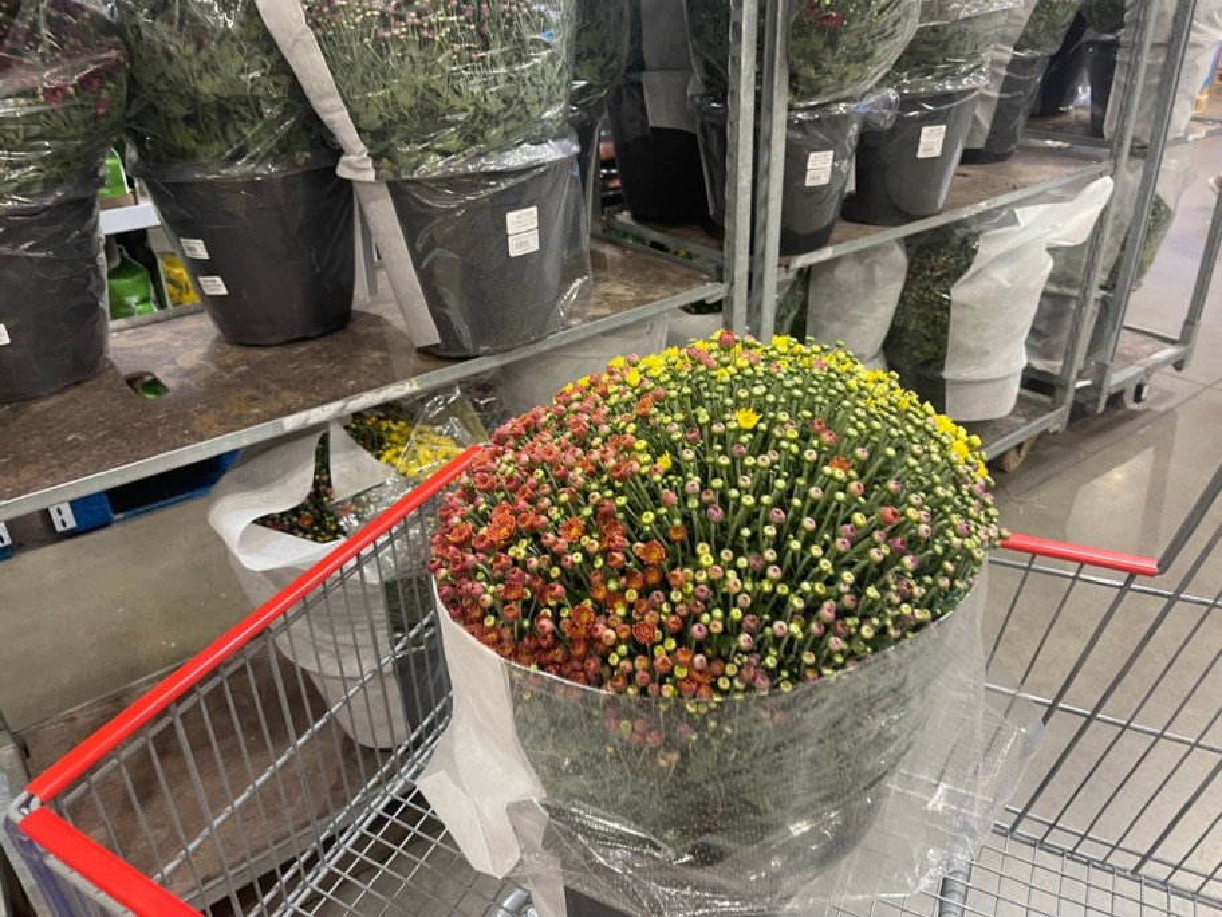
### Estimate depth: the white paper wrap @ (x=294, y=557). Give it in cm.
roughly 174.8 cm

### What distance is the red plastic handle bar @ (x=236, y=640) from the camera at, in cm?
roughly 125.5 cm

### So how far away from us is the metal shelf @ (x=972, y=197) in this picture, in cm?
roughly 258.6 cm

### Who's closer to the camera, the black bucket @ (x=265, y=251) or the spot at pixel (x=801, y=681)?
the spot at pixel (x=801, y=681)

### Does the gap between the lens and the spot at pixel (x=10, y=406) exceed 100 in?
no

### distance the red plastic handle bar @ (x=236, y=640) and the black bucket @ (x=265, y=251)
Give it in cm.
roughly 66.6 cm

